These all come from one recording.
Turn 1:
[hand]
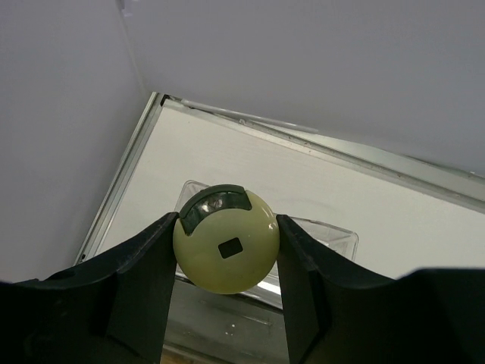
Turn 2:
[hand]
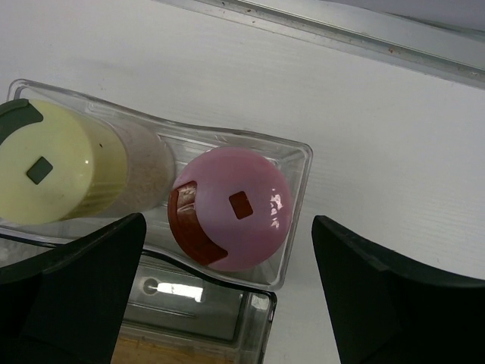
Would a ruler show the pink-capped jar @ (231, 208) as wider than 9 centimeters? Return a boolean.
false
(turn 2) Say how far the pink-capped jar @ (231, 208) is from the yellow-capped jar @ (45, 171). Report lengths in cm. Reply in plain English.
Roughly 6.9 centimeters in a straight line.
